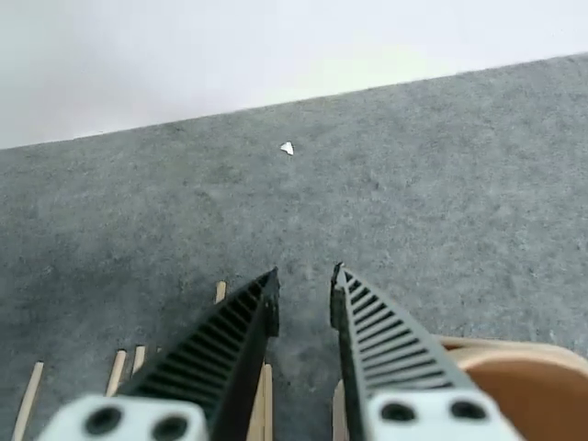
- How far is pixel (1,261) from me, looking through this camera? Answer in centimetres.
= 31.3
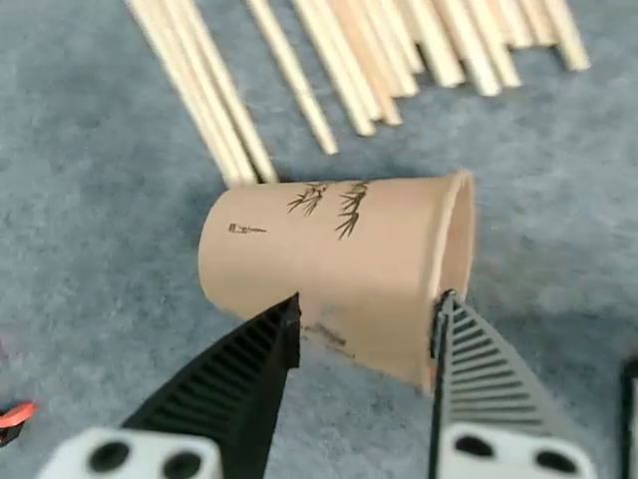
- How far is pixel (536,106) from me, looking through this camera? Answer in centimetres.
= 16.0
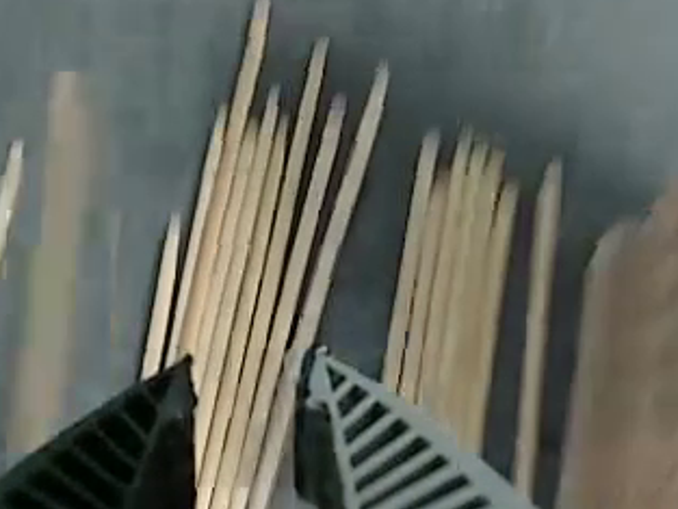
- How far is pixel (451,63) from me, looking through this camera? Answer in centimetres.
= 33.8
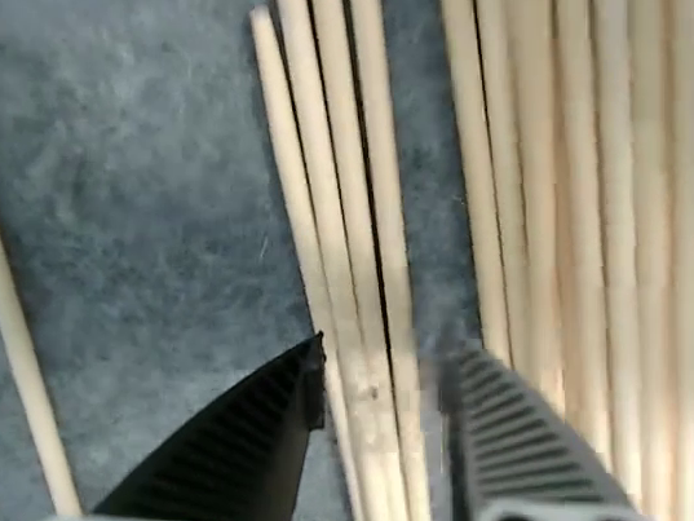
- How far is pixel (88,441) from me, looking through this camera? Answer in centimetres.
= 15.5
